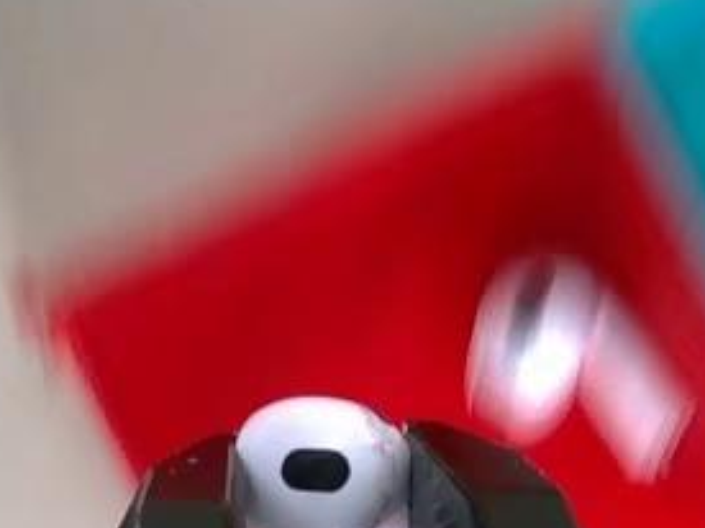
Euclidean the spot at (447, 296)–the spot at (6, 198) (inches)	3.0
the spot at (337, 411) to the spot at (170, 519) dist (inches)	1.1
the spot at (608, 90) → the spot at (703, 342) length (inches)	1.7
